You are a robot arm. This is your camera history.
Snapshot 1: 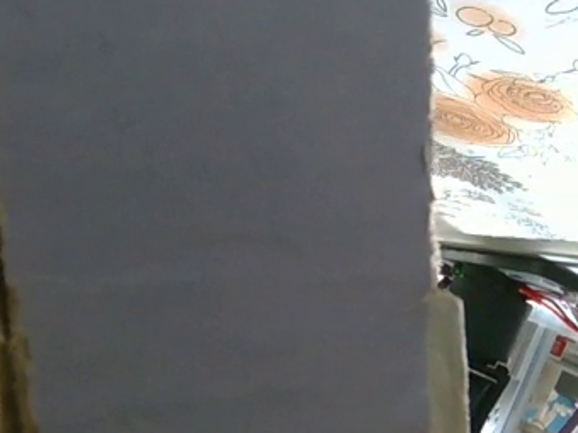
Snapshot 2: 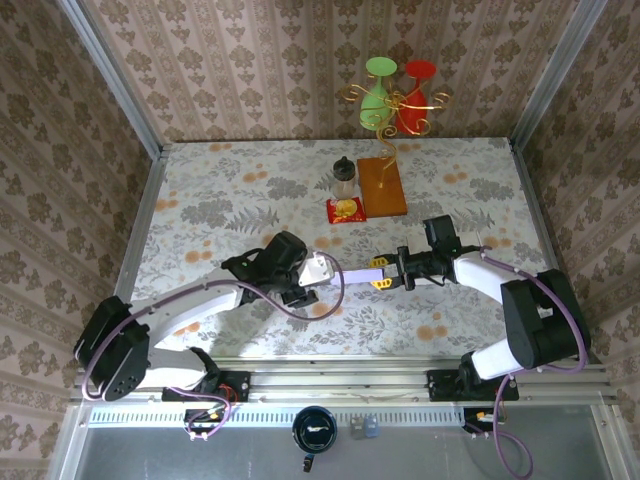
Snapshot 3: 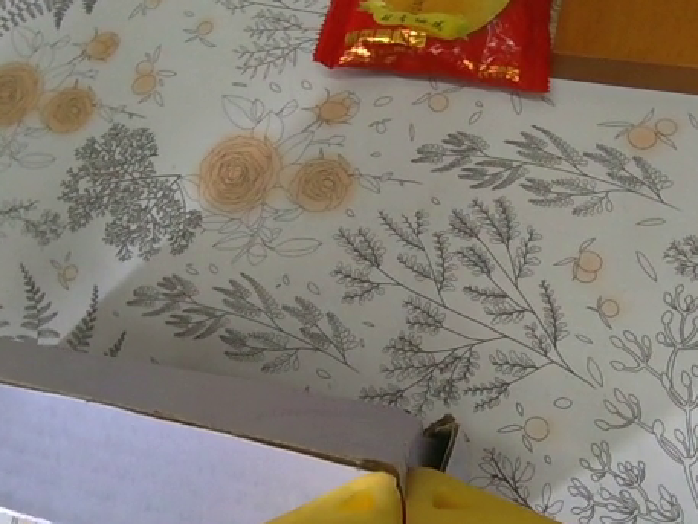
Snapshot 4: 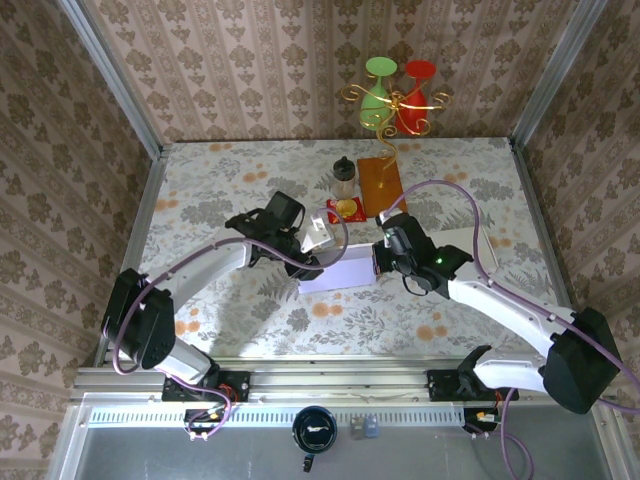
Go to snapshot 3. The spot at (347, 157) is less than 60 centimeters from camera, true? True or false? true
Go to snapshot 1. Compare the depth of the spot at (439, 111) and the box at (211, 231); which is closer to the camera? the box at (211, 231)
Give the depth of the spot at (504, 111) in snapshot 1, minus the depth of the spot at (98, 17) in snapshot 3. -13.9 centimeters
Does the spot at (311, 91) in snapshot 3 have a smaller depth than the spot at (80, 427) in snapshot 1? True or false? false
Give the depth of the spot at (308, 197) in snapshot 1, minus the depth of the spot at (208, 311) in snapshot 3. -21.5 centimeters
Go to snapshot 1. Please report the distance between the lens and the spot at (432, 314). 5.3 centimeters
